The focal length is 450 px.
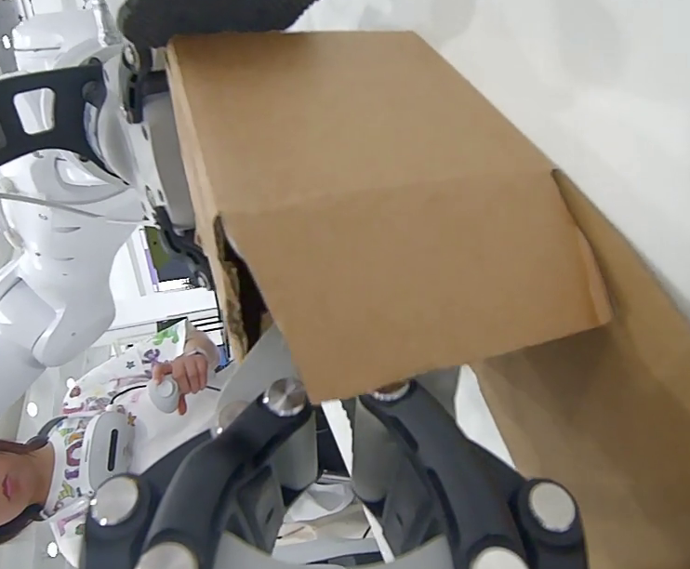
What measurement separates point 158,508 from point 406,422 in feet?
0.136

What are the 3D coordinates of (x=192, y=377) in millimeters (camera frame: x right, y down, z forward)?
(-301, 177, 887)

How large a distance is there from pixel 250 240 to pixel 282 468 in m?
0.042

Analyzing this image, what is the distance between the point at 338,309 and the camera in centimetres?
8.3

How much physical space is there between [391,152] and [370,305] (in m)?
0.037

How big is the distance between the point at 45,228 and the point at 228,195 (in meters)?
0.340

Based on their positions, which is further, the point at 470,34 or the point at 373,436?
the point at 470,34

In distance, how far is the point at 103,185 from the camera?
313 millimetres

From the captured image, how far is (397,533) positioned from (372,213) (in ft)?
0.202

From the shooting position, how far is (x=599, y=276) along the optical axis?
9.3 centimetres

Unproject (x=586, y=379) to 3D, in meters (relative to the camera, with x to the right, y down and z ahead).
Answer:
(0.057, 0.022, 0.104)

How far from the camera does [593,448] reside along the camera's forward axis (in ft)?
0.350

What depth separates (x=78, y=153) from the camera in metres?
0.217

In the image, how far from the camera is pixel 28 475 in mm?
766

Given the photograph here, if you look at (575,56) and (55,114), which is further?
(55,114)

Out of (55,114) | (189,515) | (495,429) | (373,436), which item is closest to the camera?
(189,515)

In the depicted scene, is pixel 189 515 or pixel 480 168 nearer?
pixel 189 515

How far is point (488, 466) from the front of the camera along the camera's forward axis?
0.071m

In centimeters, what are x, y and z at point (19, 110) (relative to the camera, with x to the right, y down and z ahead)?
(-15.6, -8.4, 20.4)

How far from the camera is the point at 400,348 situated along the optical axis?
83 mm

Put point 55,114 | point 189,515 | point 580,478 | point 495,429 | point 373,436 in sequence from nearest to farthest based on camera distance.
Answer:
point 189,515 < point 373,436 < point 580,478 < point 495,429 < point 55,114

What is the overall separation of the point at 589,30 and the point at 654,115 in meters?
0.023

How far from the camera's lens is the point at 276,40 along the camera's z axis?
122mm
